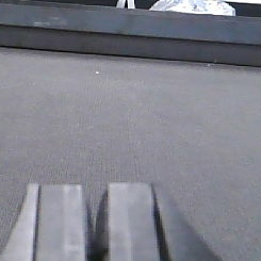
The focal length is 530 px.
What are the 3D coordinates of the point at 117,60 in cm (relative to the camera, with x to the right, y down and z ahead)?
(-2.3, -13.0, 96.8)

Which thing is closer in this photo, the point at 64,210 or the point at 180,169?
the point at 64,210

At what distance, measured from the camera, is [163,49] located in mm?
1009

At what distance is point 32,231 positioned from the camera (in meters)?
0.096

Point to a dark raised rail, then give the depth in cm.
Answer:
(200, 33), 99.7 cm

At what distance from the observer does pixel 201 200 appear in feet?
1.652

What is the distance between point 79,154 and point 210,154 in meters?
0.146

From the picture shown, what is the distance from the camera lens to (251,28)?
3.266 ft

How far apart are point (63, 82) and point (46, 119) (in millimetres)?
162

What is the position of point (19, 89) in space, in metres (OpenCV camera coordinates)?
(-0.160, -0.058, 0.752)

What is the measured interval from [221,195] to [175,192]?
4.3cm

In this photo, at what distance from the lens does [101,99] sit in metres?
0.736

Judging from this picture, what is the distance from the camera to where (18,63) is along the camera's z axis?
89.6 cm

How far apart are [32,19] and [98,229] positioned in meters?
0.924

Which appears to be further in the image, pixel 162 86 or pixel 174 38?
pixel 174 38

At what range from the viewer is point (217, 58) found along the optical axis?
101.6cm

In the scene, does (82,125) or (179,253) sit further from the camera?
(82,125)

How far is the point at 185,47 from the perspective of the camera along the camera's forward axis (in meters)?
1.008
